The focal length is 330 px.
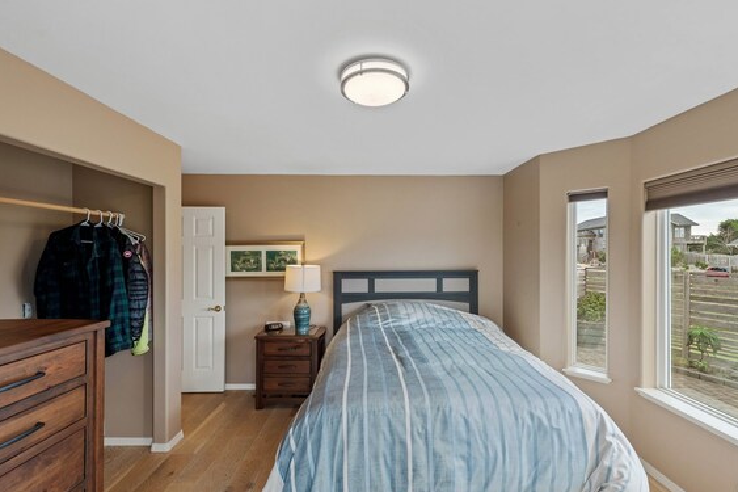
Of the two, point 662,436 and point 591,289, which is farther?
point 591,289

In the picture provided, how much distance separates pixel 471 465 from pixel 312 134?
7.35 ft

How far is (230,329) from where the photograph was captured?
358 cm

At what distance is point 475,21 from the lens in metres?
1.26

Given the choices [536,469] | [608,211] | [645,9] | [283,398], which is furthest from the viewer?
[283,398]

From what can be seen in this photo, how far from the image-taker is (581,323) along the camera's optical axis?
2.78 meters

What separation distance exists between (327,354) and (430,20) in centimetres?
209

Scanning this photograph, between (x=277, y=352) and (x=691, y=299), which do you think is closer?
(x=691, y=299)

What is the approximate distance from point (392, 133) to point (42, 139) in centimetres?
194

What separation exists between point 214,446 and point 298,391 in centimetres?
80

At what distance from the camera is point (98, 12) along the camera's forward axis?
1222 mm

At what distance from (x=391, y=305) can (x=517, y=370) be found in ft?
4.90

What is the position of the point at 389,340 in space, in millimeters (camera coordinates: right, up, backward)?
(164, -736, -2549)

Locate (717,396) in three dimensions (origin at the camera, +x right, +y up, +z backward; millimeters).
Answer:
(2116, -917, -1961)

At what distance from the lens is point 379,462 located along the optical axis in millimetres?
1481

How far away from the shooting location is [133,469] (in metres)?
2.25

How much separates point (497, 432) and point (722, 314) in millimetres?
1679

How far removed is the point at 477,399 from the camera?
1.60 meters

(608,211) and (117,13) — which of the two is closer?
(117,13)

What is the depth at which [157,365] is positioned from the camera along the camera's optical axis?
247cm

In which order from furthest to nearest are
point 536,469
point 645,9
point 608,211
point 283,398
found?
point 283,398
point 608,211
point 536,469
point 645,9

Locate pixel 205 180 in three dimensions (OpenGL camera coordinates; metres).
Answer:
(-1.77, 0.70, -3.64)

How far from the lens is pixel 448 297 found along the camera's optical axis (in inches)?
140
